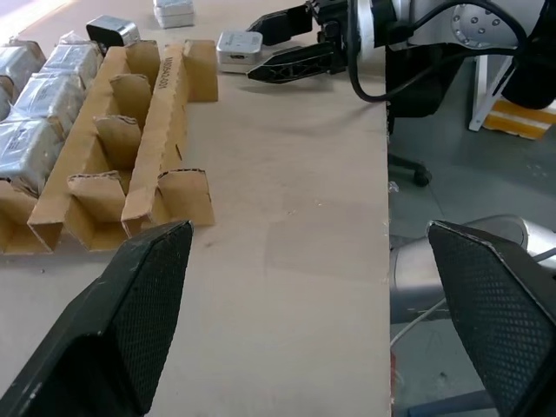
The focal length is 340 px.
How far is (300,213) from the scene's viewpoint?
212 millimetres

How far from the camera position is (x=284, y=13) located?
336 mm

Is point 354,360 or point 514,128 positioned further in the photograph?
point 514,128

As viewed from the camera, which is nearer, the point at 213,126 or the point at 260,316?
the point at 260,316

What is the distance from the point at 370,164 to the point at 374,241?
0.07m

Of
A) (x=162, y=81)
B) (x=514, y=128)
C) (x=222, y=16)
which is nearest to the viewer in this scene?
(x=162, y=81)

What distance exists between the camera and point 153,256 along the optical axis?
0.244ft

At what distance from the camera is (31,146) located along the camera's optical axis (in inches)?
7.26

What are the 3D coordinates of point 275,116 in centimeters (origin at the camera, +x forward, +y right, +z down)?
(27.5, -0.2, -7.5)

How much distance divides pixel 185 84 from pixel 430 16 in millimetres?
206

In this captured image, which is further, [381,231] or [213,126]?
[213,126]

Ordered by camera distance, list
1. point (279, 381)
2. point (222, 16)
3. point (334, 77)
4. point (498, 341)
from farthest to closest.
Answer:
point (222, 16)
point (334, 77)
point (279, 381)
point (498, 341)

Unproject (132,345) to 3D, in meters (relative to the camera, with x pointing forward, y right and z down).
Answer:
(0.064, -0.027, 0.026)

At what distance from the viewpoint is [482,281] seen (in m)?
0.07

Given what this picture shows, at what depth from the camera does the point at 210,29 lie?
1.222 feet

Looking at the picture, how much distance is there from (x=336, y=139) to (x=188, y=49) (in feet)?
0.44

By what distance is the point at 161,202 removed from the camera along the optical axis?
0.19 m

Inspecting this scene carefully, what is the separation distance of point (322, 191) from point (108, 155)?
0.14 meters

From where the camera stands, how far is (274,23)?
337 millimetres

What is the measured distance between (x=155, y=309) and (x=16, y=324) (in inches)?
5.37

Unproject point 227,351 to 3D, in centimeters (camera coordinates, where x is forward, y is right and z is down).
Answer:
(15.6, -2.3, 6.5)

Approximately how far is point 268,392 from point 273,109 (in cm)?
21.1

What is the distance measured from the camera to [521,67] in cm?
29.3
